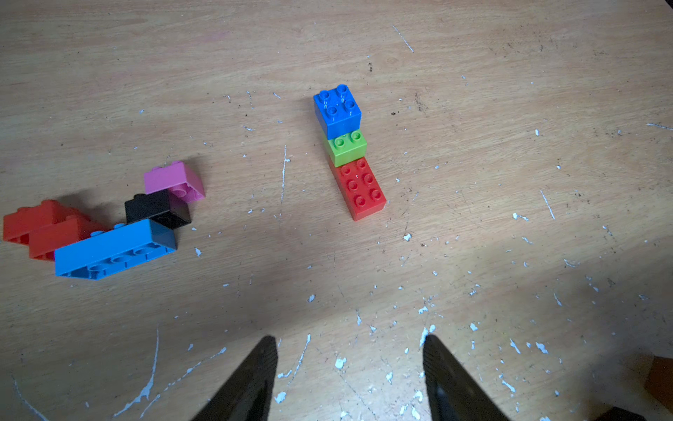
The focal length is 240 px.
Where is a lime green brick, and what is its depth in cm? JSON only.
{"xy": [347, 148], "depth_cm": 20.6}
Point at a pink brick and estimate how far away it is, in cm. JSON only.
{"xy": [174, 177], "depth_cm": 19.3}
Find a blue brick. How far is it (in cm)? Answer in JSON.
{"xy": [115, 250], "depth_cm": 17.2}
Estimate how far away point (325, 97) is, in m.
0.194
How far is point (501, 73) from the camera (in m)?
0.304
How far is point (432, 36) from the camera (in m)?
0.315
